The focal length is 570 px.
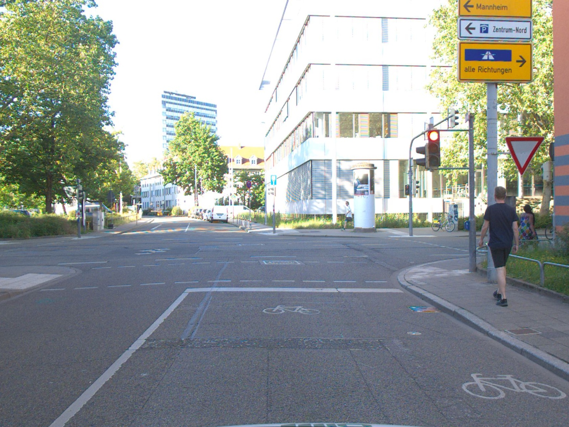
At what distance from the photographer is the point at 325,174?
47.2 meters

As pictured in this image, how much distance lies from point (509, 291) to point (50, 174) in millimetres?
41191

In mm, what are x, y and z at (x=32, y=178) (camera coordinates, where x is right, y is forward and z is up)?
(-18667, 43027, 2494)

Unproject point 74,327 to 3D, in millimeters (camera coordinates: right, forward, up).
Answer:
(-2940, 8103, -1516)

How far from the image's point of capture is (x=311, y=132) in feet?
155

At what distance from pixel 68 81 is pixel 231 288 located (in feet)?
86.1

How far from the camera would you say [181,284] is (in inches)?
479

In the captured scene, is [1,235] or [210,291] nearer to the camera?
[210,291]

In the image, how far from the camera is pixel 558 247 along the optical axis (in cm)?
1140

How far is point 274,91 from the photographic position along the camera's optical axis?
77.4 metres

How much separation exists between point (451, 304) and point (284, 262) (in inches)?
306

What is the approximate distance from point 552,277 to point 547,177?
9.75 m

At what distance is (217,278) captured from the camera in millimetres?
13062

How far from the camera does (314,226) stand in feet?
134

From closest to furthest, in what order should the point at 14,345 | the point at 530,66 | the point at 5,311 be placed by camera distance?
the point at 14,345
the point at 5,311
the point at 530,66

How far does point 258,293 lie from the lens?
35.0 feet

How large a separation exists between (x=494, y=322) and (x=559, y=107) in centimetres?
1135

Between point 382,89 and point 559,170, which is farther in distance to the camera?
point 382,89

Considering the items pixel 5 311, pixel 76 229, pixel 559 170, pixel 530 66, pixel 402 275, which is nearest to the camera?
pixel 5 311

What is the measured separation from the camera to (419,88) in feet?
158

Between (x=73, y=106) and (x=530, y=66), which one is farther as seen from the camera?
(x=73, y=106)

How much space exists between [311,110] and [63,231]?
69.5ft

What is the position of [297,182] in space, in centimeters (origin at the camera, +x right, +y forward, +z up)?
(126, 5587, 289)
